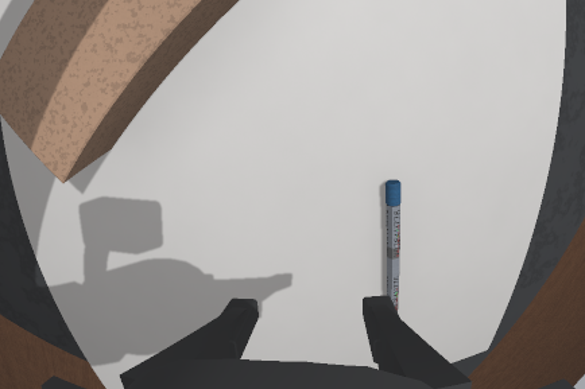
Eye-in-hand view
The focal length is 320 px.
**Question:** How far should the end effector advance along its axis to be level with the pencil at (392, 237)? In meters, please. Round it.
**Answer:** 0.07m or so.

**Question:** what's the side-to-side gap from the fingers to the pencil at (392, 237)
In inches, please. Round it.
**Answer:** From here, 2in to the right.

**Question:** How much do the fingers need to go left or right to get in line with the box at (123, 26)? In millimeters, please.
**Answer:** Close to 63mm to the left.

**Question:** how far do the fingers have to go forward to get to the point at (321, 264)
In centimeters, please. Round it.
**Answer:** Roughly 8cm ahead of the tips.

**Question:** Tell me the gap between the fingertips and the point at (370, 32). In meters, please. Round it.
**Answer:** approx 0.14m

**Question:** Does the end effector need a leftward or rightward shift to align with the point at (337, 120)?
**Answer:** From what I can see, right.

